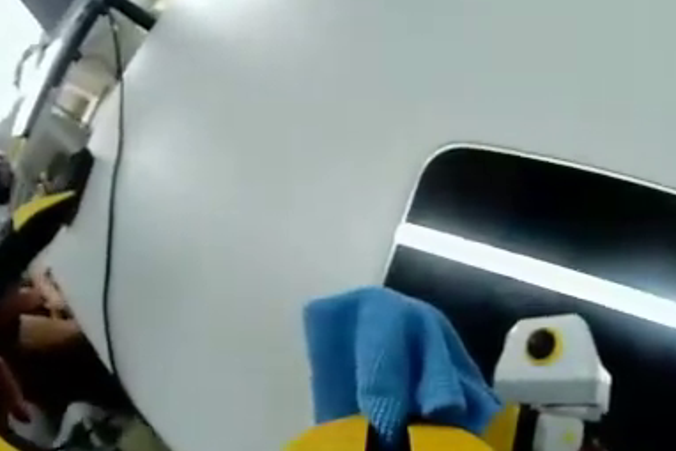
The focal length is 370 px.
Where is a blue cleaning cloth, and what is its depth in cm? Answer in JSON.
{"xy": [391, 361], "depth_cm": 10.7}
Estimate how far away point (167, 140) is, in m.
0.268
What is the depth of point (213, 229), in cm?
20.9
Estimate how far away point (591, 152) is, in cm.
12.6
